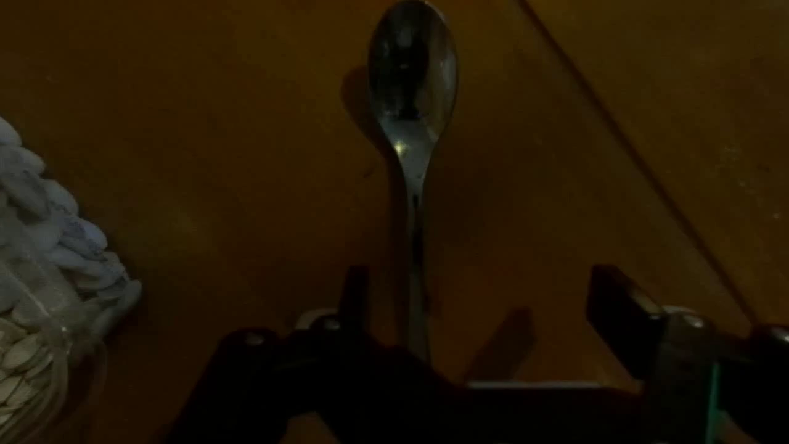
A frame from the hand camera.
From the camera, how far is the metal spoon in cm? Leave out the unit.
16.1
